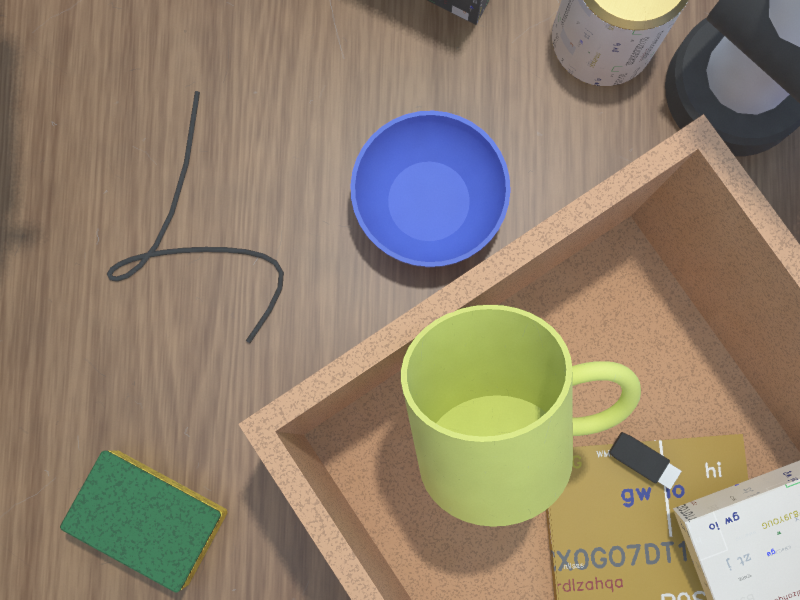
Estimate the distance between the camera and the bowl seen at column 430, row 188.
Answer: ~73.2 cm.
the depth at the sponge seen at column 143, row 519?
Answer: ~67.2 cm.
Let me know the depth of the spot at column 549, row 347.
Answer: ~54.6 cm.
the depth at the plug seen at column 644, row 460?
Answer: ~68.2 cm.
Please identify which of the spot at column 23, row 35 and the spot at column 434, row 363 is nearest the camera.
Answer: The spot at column 434, row 363.
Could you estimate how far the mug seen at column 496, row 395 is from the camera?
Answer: ~60.9 cm.
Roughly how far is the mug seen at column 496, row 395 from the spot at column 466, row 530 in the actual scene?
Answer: ~13.5 cm.
